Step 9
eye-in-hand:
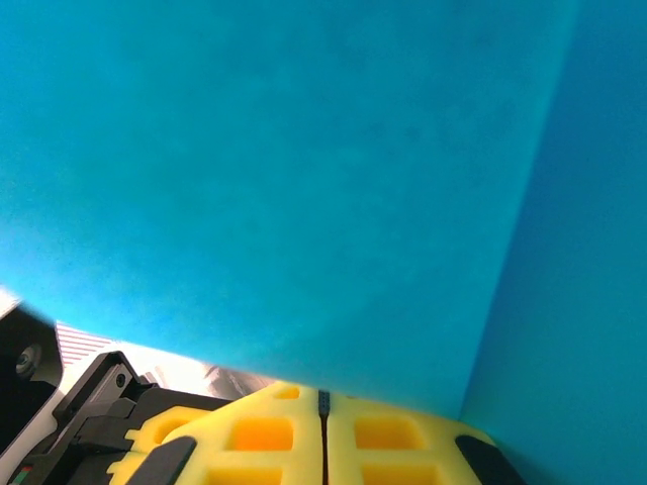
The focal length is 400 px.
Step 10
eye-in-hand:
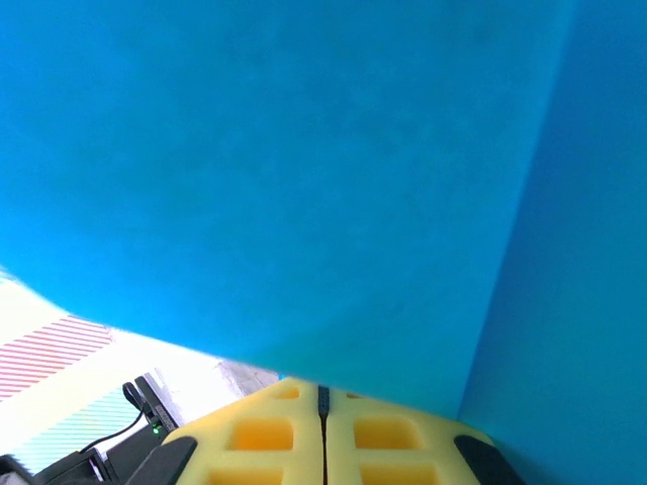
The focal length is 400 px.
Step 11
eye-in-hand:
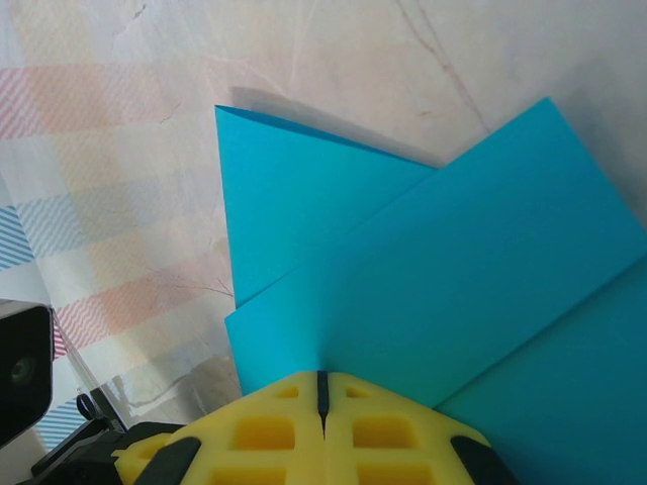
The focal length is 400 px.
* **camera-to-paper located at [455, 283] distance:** 0.06 m
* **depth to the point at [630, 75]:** 0.04 m
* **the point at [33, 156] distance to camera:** 0.29 m
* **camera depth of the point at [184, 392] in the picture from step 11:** 0.20 m
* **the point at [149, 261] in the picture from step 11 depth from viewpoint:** 0.17 m
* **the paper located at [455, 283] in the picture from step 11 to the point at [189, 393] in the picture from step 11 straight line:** 0.17 m
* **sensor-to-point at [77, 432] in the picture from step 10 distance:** 0.69 m
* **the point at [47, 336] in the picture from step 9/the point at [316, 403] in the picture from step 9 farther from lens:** the point at [47, 336] in the picture from step 9
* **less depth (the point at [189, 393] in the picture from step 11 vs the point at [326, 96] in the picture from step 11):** the point at [326, 96] in the picture from step 11
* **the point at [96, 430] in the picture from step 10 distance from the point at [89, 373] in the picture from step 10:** 0.12 m
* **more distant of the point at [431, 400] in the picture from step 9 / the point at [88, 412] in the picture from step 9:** the point at [88, 412] in the picture from step 9
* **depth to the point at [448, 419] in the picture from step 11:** 0.07 m
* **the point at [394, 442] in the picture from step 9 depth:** 0.07 m
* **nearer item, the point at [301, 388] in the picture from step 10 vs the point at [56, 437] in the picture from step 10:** the point at [301, 388] in the picture from step 10
